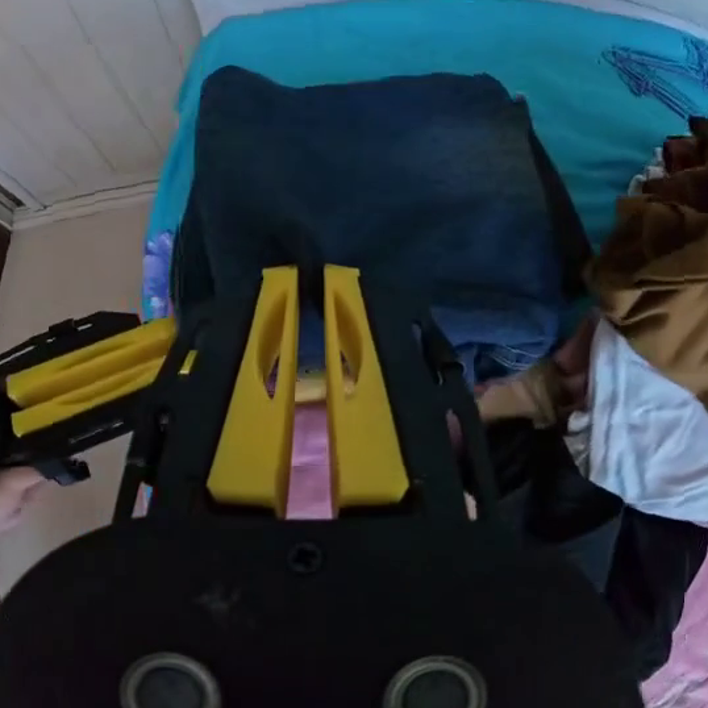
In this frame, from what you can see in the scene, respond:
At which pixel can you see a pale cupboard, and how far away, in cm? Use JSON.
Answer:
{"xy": [29, 58], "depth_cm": 39.0}

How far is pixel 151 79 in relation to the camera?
1.801 ft

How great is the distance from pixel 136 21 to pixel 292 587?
31.32 inches

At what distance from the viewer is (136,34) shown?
16.82 inches

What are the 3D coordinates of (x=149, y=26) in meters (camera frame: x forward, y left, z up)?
(0.418, 0.364, 0.573)

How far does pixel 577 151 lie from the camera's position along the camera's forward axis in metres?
0.343

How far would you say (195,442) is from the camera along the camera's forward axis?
68mm

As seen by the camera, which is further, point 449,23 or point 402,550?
point 449,23

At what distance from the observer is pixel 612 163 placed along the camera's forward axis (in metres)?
0.337

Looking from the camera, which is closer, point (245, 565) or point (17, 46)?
point (245, 565)

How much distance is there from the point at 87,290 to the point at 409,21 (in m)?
1.158

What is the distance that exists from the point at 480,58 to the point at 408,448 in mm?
513

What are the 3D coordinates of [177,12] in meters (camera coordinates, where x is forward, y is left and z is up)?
(0.402, 0.298, 0.576)

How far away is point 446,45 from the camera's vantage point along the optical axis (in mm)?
366

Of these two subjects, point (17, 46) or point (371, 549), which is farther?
point (17, 46)

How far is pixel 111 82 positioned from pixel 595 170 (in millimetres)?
899

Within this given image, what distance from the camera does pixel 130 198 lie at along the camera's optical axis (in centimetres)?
98.9

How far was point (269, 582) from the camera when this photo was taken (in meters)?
0.049

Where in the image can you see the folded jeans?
(370, 190)
